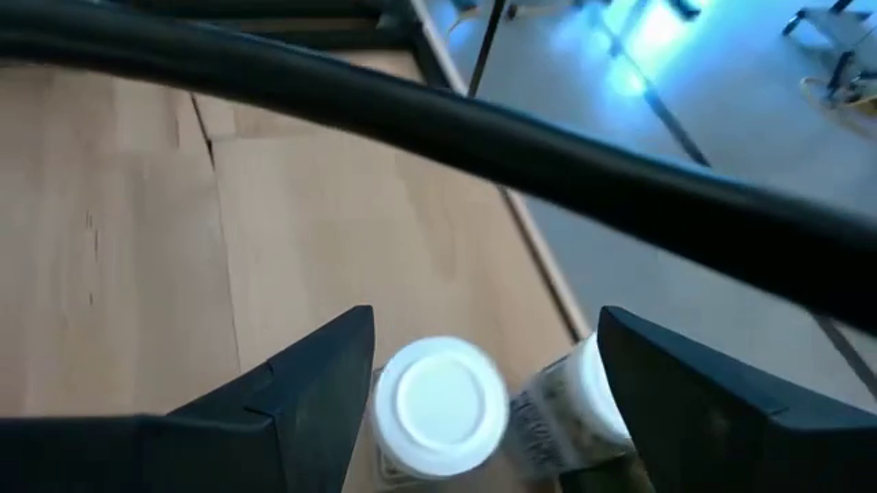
Prompt: What's the image-vertical offset of the white-lidded spice jar at [567, 433] from the gripper's line in the wrist camera? Roughly is fine.
Response: Shift 75 millimeters down to line up.

Prompt: If the gripper were to line up with the white lid at [600, 412], would it shift left or right?
Response: Right, no doubt.

Prompt: In which direction and by how much should the end effector translate sideways to align with the white-lidded spice jar at [567, 433]? Roughly is fine.
Response: It comes to 38 millimeters right.

Prompt: How far must I push the gripper forward so the fingertips line up with the white lid at [600, 412]? Roughly is fine.
Response: About 30 millimeters along the axis.

